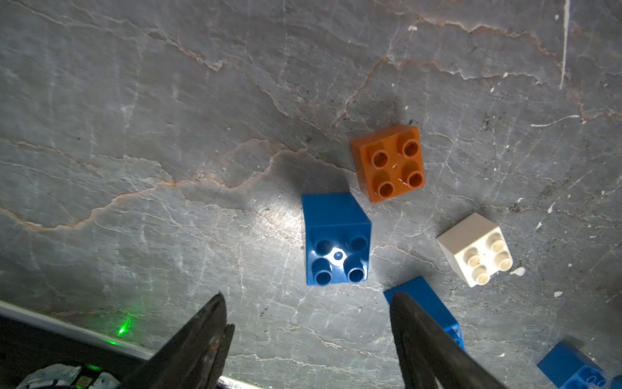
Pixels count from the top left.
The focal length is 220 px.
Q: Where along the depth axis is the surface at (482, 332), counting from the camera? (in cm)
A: Its depth is about 19.1 cm.
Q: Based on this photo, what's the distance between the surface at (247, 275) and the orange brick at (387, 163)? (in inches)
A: About 4.5 in apart.
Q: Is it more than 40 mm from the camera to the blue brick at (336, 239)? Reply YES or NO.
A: YES
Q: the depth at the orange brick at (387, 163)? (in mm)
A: It's about 109 mm away.
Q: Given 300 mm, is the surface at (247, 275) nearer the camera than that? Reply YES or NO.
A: YES
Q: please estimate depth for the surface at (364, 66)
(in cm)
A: Roughly 11.7 cm.
